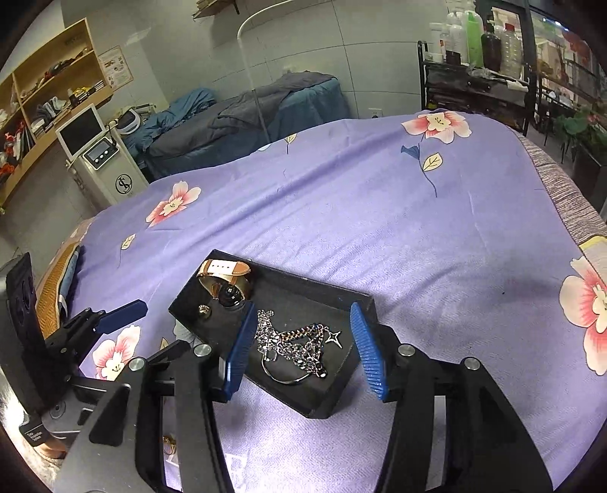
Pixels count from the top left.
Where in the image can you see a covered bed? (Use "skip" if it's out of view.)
(247,110)
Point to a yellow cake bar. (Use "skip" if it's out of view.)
skip
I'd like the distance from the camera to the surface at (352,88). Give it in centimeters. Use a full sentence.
The distance from the camera to the surface at (352,88) comes out to 111.7 centimeters.
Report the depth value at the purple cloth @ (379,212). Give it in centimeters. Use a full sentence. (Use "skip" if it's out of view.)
The purple cloth @ (379,212) has a depth from the camera of 26.2 centimeters.
